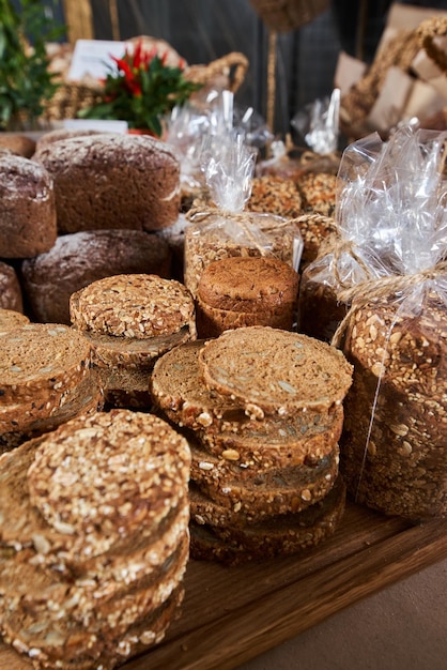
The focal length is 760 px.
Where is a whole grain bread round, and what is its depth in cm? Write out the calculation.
Location: (108, 476)
Edges: (31, 504), (187, 446)
Apparent size = √((187 − 31)² + (504 − 446)²) = 166 px
Real size ≈ 9.1 cm
Distance from the camera = focal length × real size / apparent size = 760 × 9.1 / 166 = 41.7 cm
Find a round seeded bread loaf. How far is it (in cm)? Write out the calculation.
Location: (263, 530)
Edges: (191, 539), (341, 518)
Apparent size = √((341 − 191)² + (539 − 518)²) = 151 px
Real size ≈ 9.9 cm
Distance from the camera = focal length × real size / apparent size = 760 × 9.9 / 151 = 49.8 cm
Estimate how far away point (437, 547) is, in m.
0.511
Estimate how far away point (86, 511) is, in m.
0.400
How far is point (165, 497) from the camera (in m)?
0.412
